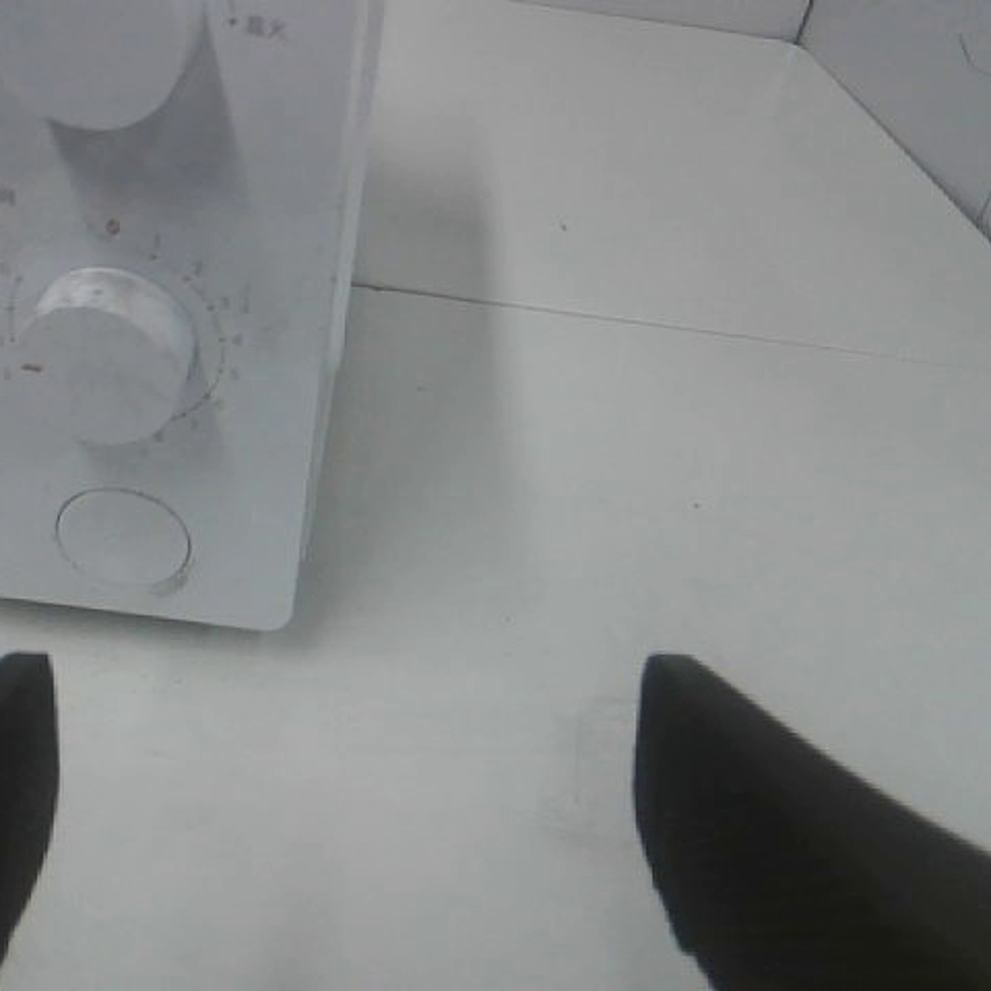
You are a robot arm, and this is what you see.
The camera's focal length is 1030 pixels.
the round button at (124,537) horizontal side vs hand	left
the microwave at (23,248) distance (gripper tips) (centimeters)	14.8
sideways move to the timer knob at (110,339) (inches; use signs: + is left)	+1.9
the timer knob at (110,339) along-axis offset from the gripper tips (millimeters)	112
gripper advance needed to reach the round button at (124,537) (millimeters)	148
